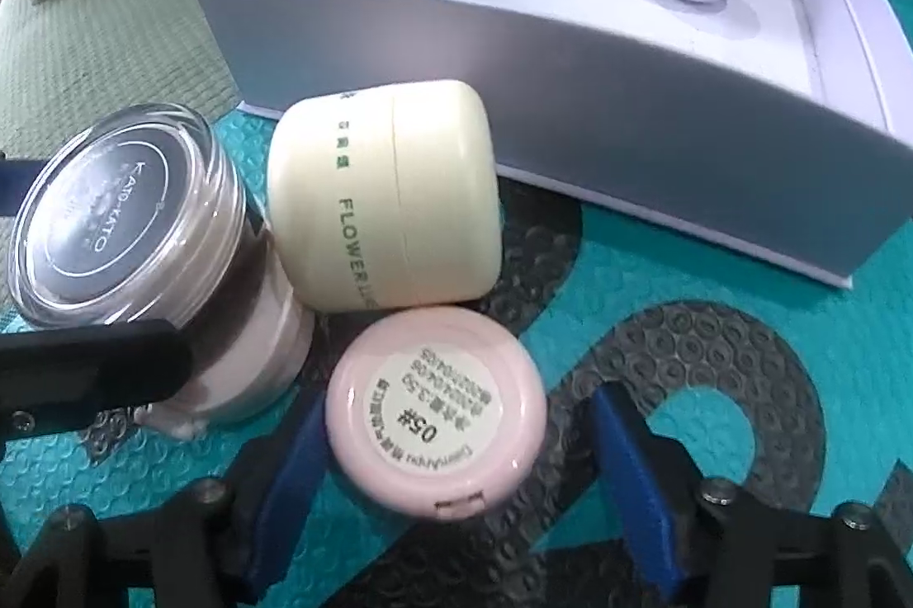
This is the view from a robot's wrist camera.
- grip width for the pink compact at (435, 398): 4.6cm
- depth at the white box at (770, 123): 9.4cm
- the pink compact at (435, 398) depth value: 10.2cm
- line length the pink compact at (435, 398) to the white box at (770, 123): 9.4cm
